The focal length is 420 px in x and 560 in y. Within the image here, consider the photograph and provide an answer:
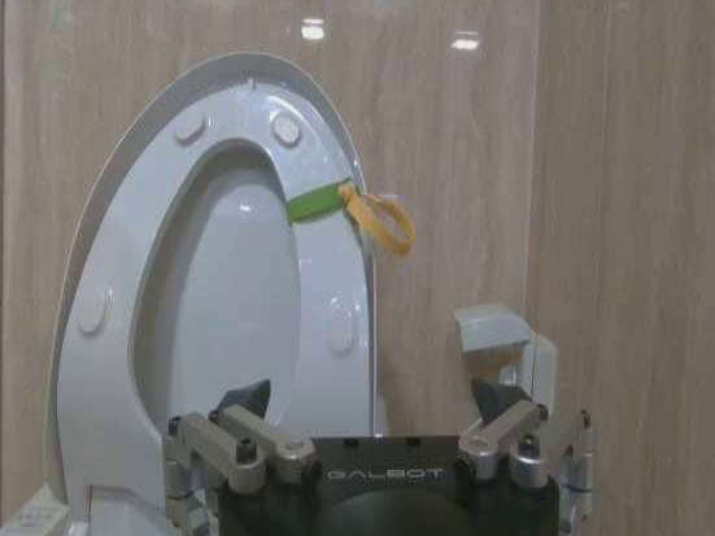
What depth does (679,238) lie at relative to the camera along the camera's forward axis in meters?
0.429

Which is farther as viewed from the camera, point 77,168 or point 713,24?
point 77,168

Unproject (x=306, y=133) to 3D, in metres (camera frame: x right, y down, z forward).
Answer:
(-0.067, -0.133, 0.544)

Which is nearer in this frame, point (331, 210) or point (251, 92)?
point (331, 210)

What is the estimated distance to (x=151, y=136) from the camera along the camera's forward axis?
0.568 m

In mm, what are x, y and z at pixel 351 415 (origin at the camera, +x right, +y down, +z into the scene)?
(-7, 120, 450)

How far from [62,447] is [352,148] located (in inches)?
16.72

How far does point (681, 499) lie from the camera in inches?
16.00

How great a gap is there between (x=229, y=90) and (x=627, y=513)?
0.651 m

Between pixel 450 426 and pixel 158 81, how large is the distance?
769 mm

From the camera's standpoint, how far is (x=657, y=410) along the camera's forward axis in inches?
17.71

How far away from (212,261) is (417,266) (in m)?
0.389

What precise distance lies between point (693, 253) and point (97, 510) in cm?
65.9

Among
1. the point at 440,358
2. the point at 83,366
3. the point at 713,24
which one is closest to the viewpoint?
the point at 713,24

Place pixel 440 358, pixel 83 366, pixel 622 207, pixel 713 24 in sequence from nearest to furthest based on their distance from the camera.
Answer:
pixel 713 24, pixel 83 366, pixel 622 207, pixel 440 358

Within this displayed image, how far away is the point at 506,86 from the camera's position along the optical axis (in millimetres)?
796

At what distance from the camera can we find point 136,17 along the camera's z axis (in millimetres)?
830

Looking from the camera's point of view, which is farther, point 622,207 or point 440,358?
point 440,358

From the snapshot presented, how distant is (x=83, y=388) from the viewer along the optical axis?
0.465 m

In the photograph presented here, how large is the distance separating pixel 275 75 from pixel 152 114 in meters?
0.174

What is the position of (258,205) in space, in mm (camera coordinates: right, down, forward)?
(-134, -64, 563)

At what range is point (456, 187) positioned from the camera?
2.606 ft

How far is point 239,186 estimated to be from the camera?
0.567 metres
